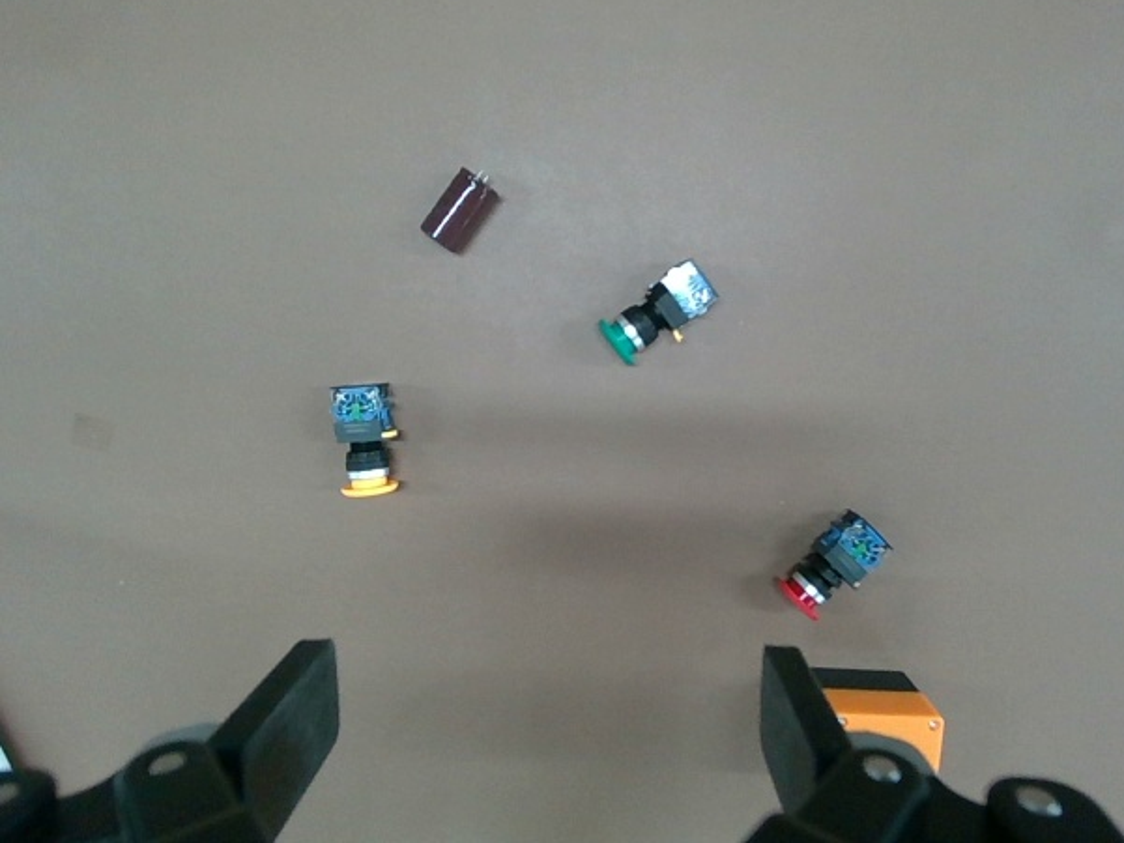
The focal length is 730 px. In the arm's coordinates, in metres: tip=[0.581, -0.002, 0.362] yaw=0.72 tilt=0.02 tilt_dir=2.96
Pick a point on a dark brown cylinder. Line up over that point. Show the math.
Dark brown cylinder: at (459, 208)
Spot straight below the gripper: (590, 429)
Error right in the image ~ -0.084 m
Error up in the image ~ 0.154 m
Image right, in the arm's axes = (cos(yaw), sin(yaw)) = (cos(0.72), sin(0.72)) = (0.752, 0.659)
Image up, in the arm's axes = (-sin(yaw), cos(yaw)) = (-0.659, 0.752)
Move = error right * image right + error up * image up = -0.084 * (0.752, 0.659) + 0.154 * (-0.659, 0.752) = (-0.165, 0.060) m
Goal = tip + move = (0.581, -0.002) + (-0.165, 0.060) = (0.416, 0.058) m
Distance to move = sqrt((-0.165)**2 + 0.060**2) = 0.176 m
Lined up before moving (within 0.02 m)? 0.176 >= 0.02, so no
